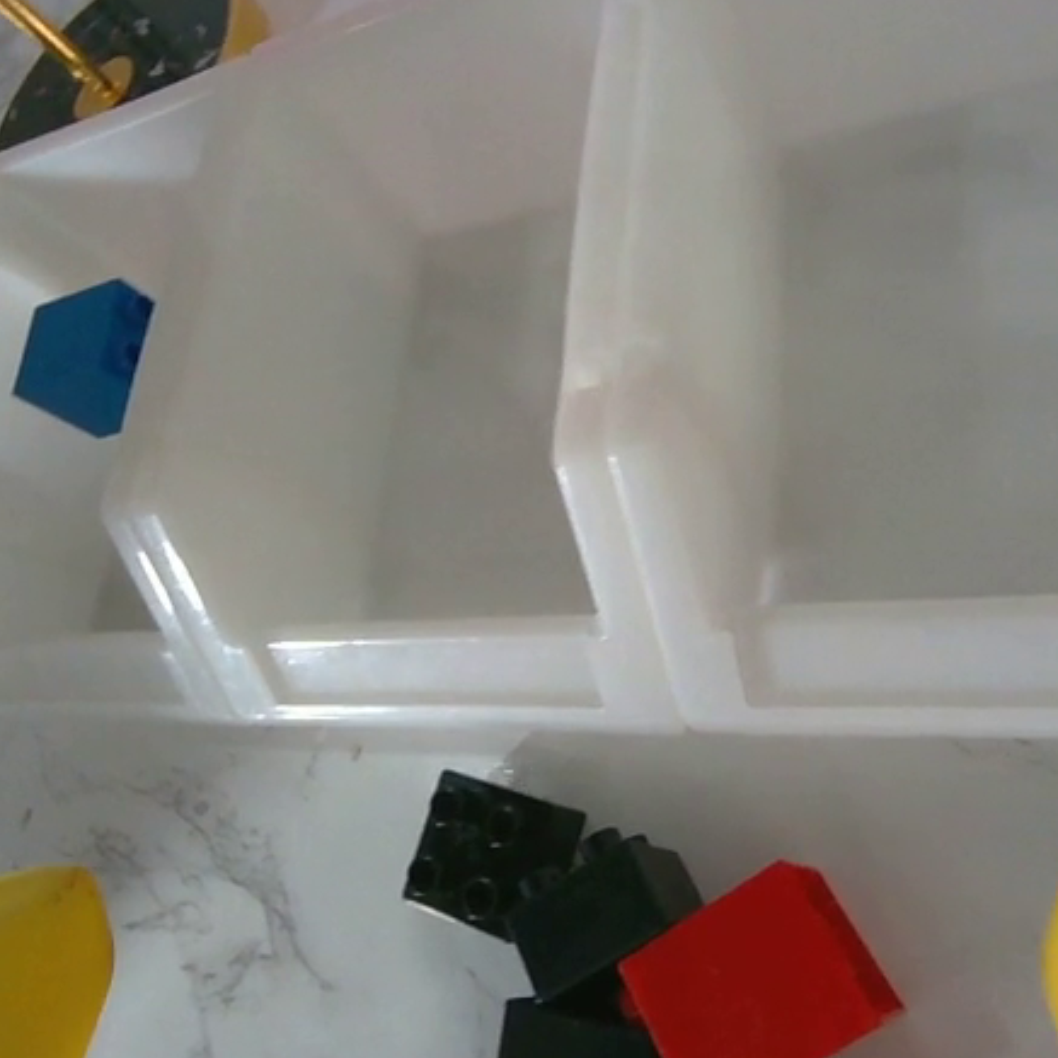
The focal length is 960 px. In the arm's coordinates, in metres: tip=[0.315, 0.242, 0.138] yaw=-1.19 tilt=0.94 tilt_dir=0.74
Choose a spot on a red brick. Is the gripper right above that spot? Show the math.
Red brick: at (763, 991)
Going straight down, the gripper lands at: (806, 954)
Offset right in the picture ≈ -0.009 m
Offset up in the picture ≈ -0.005 m
Picture right, in the arm's axes = (cos(yaw), sin(yaw)) = (cos(-1.19), sin(-1.19)) = (0.372, -0.928)
Picture up, in the arm's axes = (-sin(yaw), cos(yaw)) = (0.928, 0.372)
Move = offset right × picture right + offset up × picture up = -0.009 × (0.372, -0.928) + (-0.005) × (0.928, 0.372) = (-0.008, 0.006) m
Target = tip + move = (0.315, 0.242) + (-0.008, 0.006) = (0.307, 0.248) m
Distance to move = √((-0.008)² + 0.006²) = 0.010 m
Lined up (within 0.02 m)? 0.010 < 0.02, so yes
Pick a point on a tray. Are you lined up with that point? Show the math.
Tray: at (621, 669)
Going straight down, the gripper lands at: (806, 954)
Offset right in the picture ≈ -0.030 m
Offset up in the picture ≈ 0.054 m
Picture right, in the arm's axes = (cos(yaw), sin(yaw)) = (cos(-1.19), sin(-1.19)) = (0.372, -0.928)
Picture up, in the arm's axes = (-sin(yaw), cos(yaw)) = (0.928, 0.372)
Move = offset right × picture right + offset up × picture up = -0.030 × (0.372, -0.928) + 0.054 × (0.928, 0.372) = (0.039, 0.048) m
Target = tip + move = (0.315, 0.242) + (0.039, 0.048) = (0.354, 0.290) m
Distance to move = √(0.039² + 0.048²) = 0.062 m
Lined up (within 0.02 m)? 0.062 ≥ 0.02, so no
